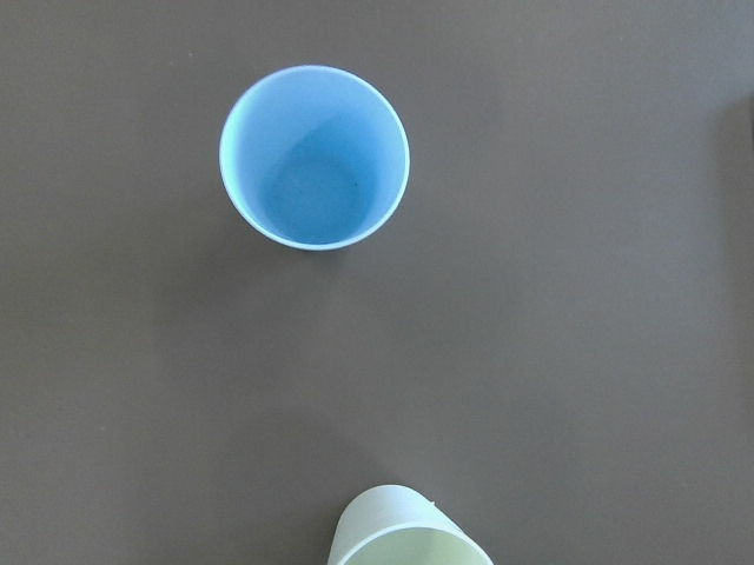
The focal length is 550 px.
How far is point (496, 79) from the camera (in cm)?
31.8
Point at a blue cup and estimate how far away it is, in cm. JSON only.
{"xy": [315, 144], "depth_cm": 29.3}
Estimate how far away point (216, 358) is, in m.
0.294
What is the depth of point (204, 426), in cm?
29.1
